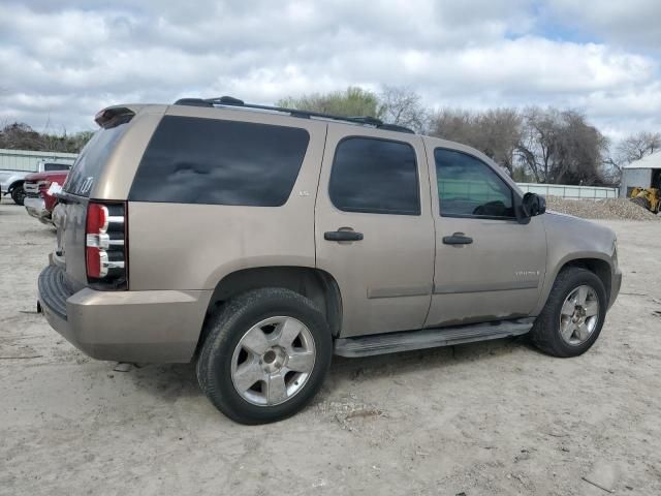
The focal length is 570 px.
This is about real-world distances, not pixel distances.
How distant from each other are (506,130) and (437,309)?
190ft

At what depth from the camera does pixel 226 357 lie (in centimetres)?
332

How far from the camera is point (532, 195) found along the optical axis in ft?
15.3

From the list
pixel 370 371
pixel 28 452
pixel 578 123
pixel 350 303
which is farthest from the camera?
pixel 578 123

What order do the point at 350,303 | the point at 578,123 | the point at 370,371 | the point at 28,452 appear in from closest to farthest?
the point at 28,452 → the point at 350,303 → the point at 370,371 → the point at 578,123

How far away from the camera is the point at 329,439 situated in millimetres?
3387

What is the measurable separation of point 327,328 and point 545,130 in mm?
62585

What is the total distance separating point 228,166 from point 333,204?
73 centimetres

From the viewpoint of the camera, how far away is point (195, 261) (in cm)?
323

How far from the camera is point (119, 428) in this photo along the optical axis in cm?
343

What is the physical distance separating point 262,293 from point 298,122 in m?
1.18

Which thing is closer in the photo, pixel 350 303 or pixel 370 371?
pixel 350 303

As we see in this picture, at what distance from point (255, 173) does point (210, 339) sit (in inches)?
40.9

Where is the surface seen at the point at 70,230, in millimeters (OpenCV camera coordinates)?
(-1566, -103, 3436)

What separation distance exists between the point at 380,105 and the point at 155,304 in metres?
46.9

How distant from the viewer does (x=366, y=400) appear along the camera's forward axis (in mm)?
3975

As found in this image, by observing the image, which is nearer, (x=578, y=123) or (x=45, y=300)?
(x=45, y=300)

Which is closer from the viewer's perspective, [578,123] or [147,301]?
[147,301]

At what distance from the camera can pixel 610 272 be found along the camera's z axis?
5336 mm

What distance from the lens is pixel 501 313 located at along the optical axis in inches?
183

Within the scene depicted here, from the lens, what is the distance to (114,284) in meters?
3.11

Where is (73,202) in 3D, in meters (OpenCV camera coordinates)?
(-1.55, -0.28, 3.44)

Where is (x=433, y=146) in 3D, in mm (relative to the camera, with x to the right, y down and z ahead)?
(787, -779, 4363)
